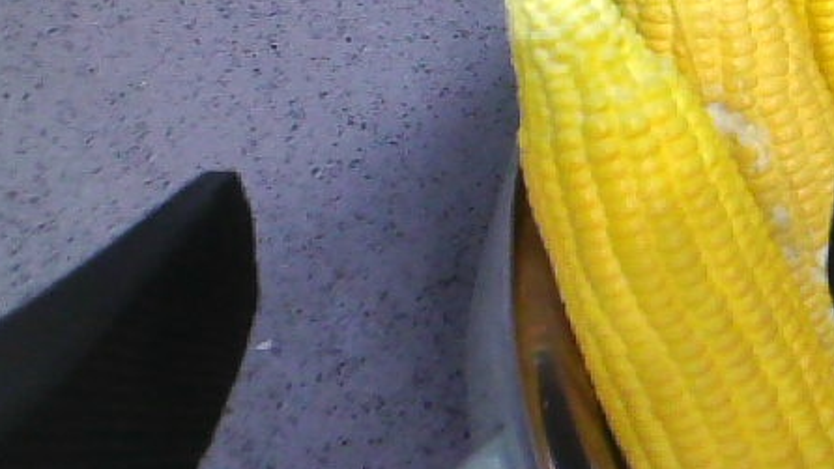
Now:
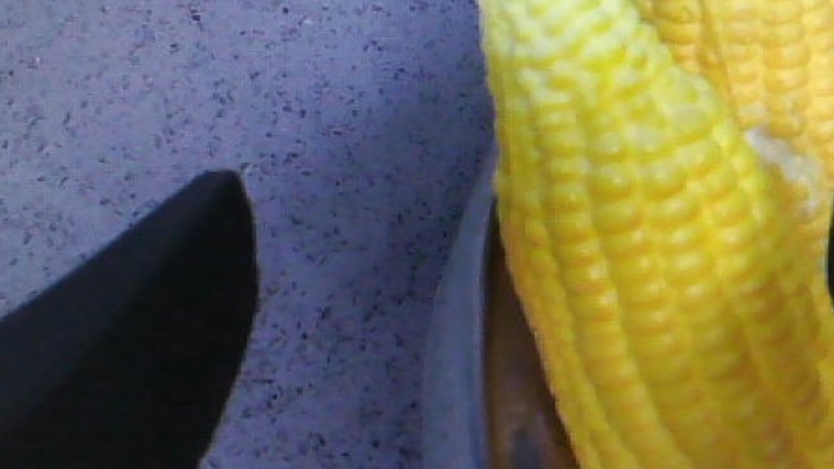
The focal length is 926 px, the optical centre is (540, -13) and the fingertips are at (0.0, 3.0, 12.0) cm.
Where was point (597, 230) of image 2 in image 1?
[589, 162]
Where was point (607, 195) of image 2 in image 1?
[595, 136]
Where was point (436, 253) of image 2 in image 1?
[476, 244]
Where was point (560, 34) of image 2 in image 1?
[561, 23]
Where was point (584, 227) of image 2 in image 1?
[580, 160]
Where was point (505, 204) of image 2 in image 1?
[525, 152]
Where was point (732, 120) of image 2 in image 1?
[694, 93]
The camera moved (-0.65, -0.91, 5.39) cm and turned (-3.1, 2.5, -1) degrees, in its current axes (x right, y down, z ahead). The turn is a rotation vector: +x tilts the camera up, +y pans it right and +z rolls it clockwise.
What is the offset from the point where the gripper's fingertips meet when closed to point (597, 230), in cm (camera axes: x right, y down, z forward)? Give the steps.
Match in image 1: (589, 162)
Lens distortion: small
With the camera's turn undone = (589, 162) rotated by (3.1, -2.5, 1) degrees = (546, 111)
Disparity in y = 111 - 230 = -119 px
Pixels from centre = 111 - (-13) = 124 px
Depth = (focal length * move down - pixels from centre * move ahead) / disparity = (926 * (-0.91) - 124 * 5.39) / (-119) = (-842.66 - 668.36) / (-119) = -1511.02 / (-119) = 12.7 cm
Right of the camera = (x - centre x) * depth / focal length = (597 - 540) * 12.7 / 926 = 0.8 cm
Down from the camera = (y - centre y) * depth / focal length = (230 - (-13)) * 12.7 / 926 = 3.3 cm
Offset = (right, down, depth) - fingertips = (0.8, 3.3, 12.7) - (0.0, 3.0, 12.0) = (0.8, 0.3, 0.7) cm
Is that point where the fingertips would close? yes
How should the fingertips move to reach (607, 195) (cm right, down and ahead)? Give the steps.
Match in image 1: (595, 136)
Lens distortion: small
With the camera's turn undone = (595, 136) rotated by (3.1, -2.5, 1) degrees = (552, 85)
Disparity in y = 85 - 195 = -110 px
Pixels from centre = 85 - (-13) = 98 px
Depth = (focal length * move down - pixels from centre * move ahead) / disparity = (926 * (-0.91) - 98 * 5.39) / (-110) = (-842.66 - 528.22) / (-110) = -1370.88 / (-110) = 12.5 cm
Right of the camera = (x - centre x) * depth / focal length = (607 - 540) * 12.5 / 926 = 0.9 cm
Down from the camera = (y - centre y) * depth / focal length = (195 - (-13)) * 12.5 / 926 = 2.8 cm
Offset = (right, down, depth) - fingertips = (0.9, 2.8, 12.5) - (0.0, 3.0, 12.0) = (0.9, -0.2, 0.5) cm
Is that point where the fingertips would close? yes
